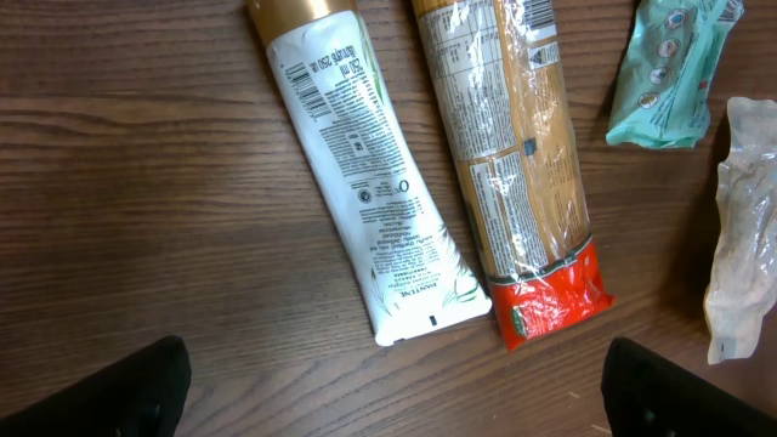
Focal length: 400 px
### gripper-frame offset to the teal packet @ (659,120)?
[a] 7.3 inches to the right, 0.6 inches up, 7.9 inches forward
[b] 7.3 inches to the left, 0.6 inches up, 7.9 inches forward
a

